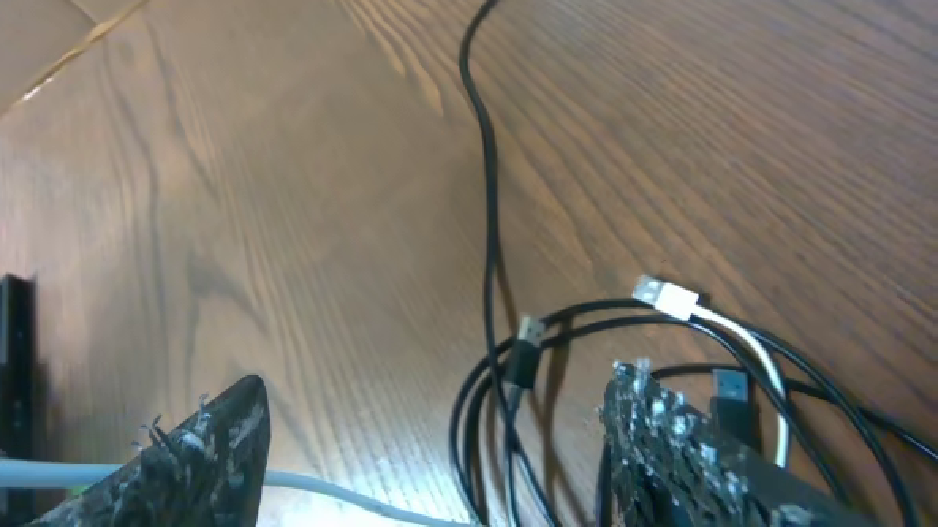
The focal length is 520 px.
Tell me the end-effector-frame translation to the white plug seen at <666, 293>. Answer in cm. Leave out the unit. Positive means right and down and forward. (11.5, 5.5, 14.3)
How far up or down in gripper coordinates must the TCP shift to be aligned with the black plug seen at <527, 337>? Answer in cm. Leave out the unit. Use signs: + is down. 7.8
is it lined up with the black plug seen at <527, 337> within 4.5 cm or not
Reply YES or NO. NO.
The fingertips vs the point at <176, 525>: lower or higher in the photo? Higher.
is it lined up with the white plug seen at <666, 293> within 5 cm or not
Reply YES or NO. NO.
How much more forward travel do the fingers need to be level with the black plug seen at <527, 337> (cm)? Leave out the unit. 13.9
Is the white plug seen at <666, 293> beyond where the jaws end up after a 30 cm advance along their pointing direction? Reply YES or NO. NO.
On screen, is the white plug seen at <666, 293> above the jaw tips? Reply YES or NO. YES.
